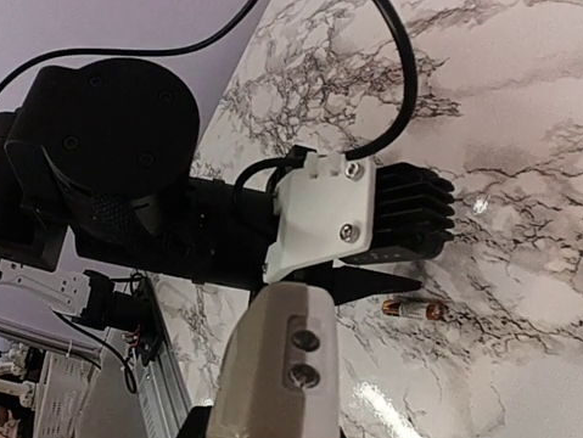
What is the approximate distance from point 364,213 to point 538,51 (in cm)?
19.1

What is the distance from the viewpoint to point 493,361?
7.93 inches

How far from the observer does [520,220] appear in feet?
0.710

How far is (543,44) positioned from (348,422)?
0.937 feet

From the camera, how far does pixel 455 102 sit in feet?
0.930

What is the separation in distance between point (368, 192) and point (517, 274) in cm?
11.6

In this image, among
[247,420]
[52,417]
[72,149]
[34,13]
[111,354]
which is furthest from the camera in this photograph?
[52,417]

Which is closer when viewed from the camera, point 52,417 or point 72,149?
point 72,149

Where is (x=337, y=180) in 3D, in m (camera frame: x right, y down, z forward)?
(0.019, -0.015, 0.169)

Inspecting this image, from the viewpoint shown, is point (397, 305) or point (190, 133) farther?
point (397, 305)

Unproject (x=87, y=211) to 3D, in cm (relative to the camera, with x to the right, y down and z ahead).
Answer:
(-7.5, -0.3, 14.3)

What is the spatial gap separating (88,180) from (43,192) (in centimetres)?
5.2

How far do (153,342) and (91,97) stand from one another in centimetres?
52.9

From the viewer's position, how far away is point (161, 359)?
1.868ft

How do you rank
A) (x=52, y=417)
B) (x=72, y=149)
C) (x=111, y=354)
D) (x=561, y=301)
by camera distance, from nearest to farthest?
(x=72, y=149)
(x=561, y=301)
(x=111, y=354)
(x=52, y=417)

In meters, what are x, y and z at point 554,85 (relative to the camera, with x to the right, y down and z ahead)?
(0.164, -0.080, 0.217)

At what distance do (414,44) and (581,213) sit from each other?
0.221 meters

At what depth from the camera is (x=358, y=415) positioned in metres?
0.261

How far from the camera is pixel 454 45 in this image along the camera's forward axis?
0.299 m

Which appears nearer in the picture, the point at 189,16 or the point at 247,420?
the point at 247,420

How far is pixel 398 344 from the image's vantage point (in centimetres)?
25.9

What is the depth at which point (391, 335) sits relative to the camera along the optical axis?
267mm

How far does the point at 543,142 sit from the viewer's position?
0.707ft
